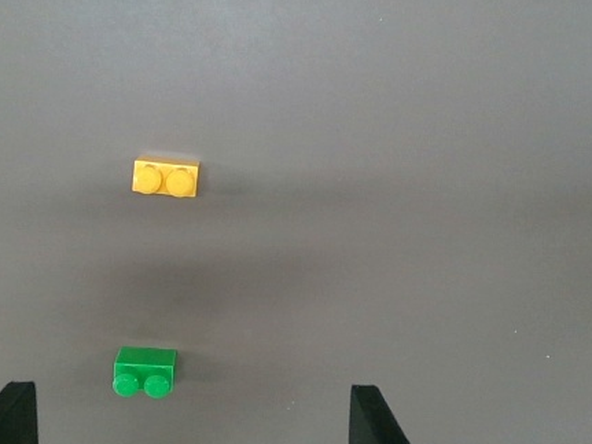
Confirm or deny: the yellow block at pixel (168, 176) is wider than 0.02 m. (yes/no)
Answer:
Yes
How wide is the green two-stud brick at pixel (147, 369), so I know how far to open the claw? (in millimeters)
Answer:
45 mm
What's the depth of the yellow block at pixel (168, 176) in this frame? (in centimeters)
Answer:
51.8 cm
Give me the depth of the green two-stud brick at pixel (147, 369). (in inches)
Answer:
22.2 in
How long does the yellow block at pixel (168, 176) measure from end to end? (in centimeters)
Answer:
6.2 cm
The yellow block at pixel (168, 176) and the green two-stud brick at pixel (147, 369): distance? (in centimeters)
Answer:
20.9 cm
